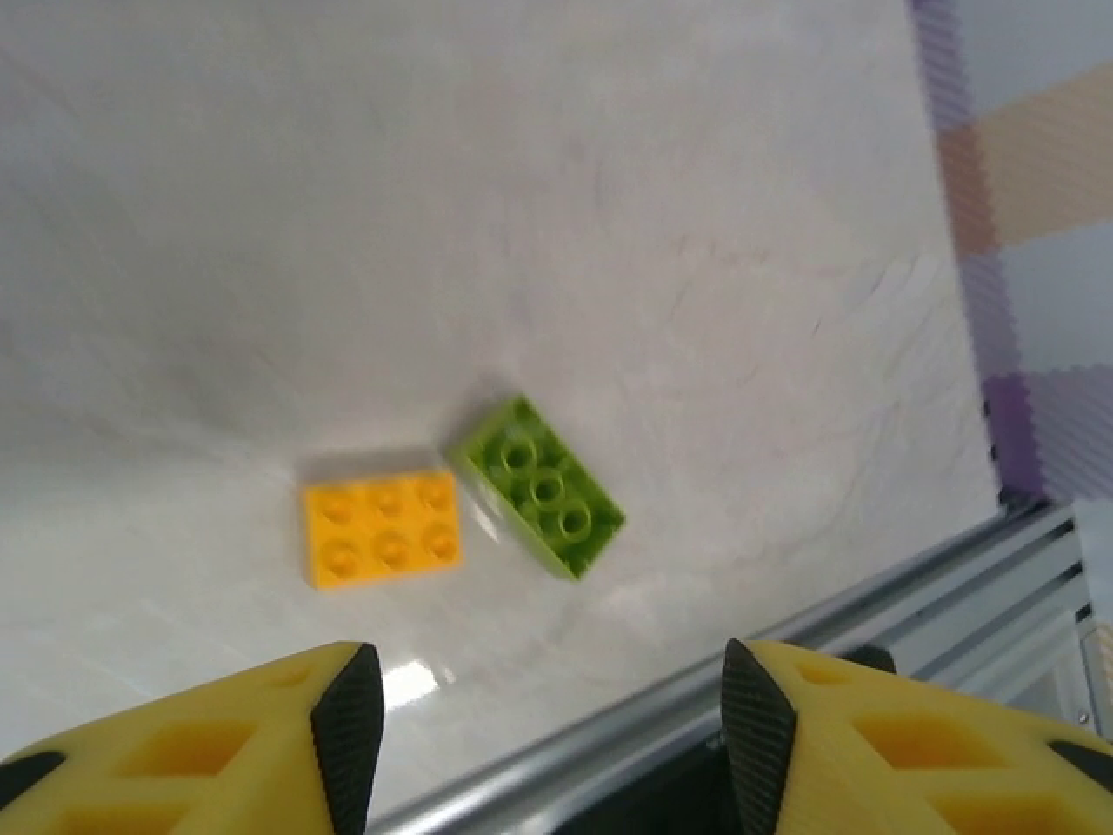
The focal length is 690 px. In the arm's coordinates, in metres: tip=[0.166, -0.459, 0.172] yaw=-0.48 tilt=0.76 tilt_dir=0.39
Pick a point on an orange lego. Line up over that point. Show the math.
Orange lego: pixel (383, 531)
Spot straight below the gripper: (321, 577)
Offset right in the image ≈ 0.018 m
Offset up in the image ≈ 0.013 m
Image right, in the arm's axes = (cos(yaw), sin(yaw)) = (cos(-0.48), sin(-0.48)) = (0.887, -0.462)
Image up, in the arm's axes = (-sin(yaw), cos(yaw)) = (0.462, 0.887)
Move = offset right · image right + offset up · image up = 0.018 · (0.887, -0.462) + 0.013 · (0.462, 0.887) = (0.022, 0.003) m
New position = tip + move = (0.166, -0.459) + (0.022, 0.003) = (0.188, -0.456) m
Length of the move = √(0.022² + 0.003²) = 0.022 m
Already lined up (within 0.02 m)? 0.022 ≥ 0.02, so no
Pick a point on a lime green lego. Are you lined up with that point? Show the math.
Lime green lego: pixel (539, 482)
Spot straight below the gripper: (321, 577)
Offset right in the image ≈ 0.076 m
Offset up in the image ≈ 0.028 m
Image right, in the arm's axes = (cos(yaw), sin(yaw)) = (cos(-0.48), sin(-0.48)) = (0.887, -0.462)
Image up, in the arm's axes = (-sin(yaw), cos(yaw)) = (0.462, 0.887)
Move = offset right · image right + offset up · image up = 0.076 · (0.887, -0.462) + 0.028 · (0.462, 0.887) = (0.080, -0.010) m
New position = tip + move = (0.166, -0.459) + (0.080, -0.010) = (0.246, -0.469) m
Length of the move = √(0.080² + (-0.010)²) = 0.081 m
Lined up (within 0.02 m)? 0.081 ≥ 0.02, so no
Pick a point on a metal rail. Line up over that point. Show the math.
Metal rail: pixel (837, 607)
Spot straight below the gripper: (321, 577)
Offset right in the image ≈ 0.255 m
Offset up in the image ≈ -0.035 m
Image right, in the arm's axes = (cos(yaw), sin(yaw)) = (cos(-0.48), sin(-0.48)) = (0.887, -0.462)
Image up, in the arm's axes = (-sin(yaw), cos(yaw)) = (0.462, 0.887)
Move = offset right · image right + offset up · image up = 0.255 · (0.887, -0.462) + (-0.035) · (0.462, 0.887) = (0.210, -0.149) m
New position = tip + move = (0.166, -0.459) + (0.210, -0.149) = (0.376, -0.608) m
Length of the move = √(0.210² + (-0.149)²) = 0.257 m
Already lined up (within 0.02 m)? 0.257 ≥ 0.02, so no
